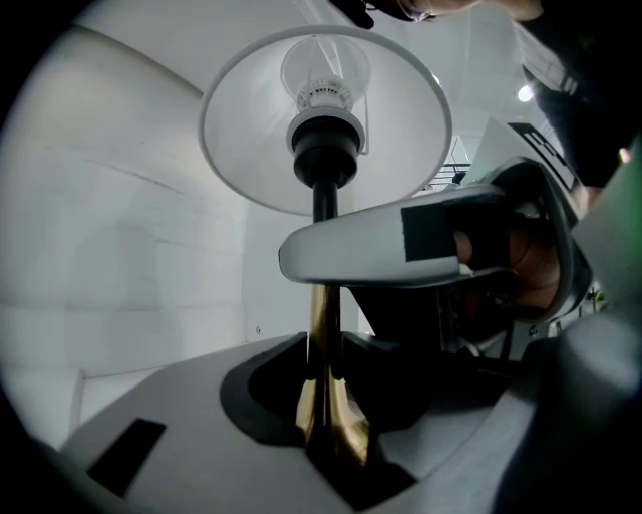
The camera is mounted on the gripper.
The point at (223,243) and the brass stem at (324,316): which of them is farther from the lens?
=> The point at (223,243)
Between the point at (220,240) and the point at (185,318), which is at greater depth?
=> The point at (220,240)
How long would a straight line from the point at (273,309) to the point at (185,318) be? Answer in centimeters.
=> 15.2 centimeters
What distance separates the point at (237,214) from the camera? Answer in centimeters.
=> 29.0 centimeters
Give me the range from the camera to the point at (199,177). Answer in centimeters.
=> 21.2 centimeters
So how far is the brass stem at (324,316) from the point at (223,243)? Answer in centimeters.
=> 26.3 centimeters
